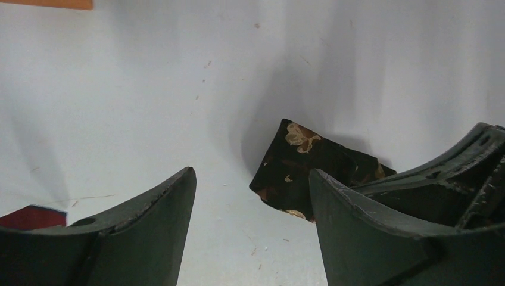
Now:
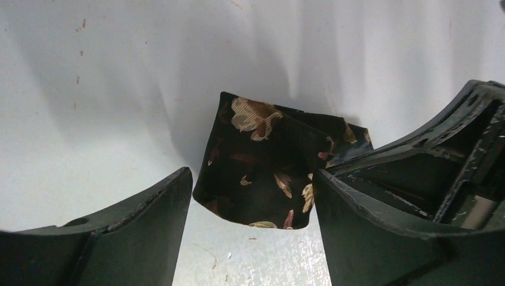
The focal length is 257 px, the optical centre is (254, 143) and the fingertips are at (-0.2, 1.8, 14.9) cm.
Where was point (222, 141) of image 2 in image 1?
[276, 150]
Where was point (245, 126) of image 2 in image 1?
[294, 141]
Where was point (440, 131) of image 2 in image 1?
[453, 165]
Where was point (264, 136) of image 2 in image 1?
[306, 150]
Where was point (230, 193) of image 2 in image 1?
[276, 185]
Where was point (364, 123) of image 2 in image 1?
[395, 166]
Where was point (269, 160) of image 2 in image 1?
[306, 167]
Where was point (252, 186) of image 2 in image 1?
[292, 183]
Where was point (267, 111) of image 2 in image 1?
[310, 134]
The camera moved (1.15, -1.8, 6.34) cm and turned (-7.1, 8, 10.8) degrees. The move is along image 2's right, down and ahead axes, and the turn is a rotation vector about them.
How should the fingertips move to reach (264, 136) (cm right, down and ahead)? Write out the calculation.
Match in image 1: (306, 150)
Lens distortion: too large to triangulate
Depth ≈ 14.3 cm
Right of the camera = (x - centre x) · depth / focal length = (264 - 254) · 14.3 / 257 = 0.6 cm
Down from the camera = (y - centre y) · depth / focal length = (136 - 143) · 14.3 / 257 = -0.4 cm
From the fingertips = (right, down, depth) - fingertips = (0.6, -0.4, 14.3) - (-0.2, 1.8, 14.9) = (0.8, -2.2, -0.6) cm
Between the fingers? no
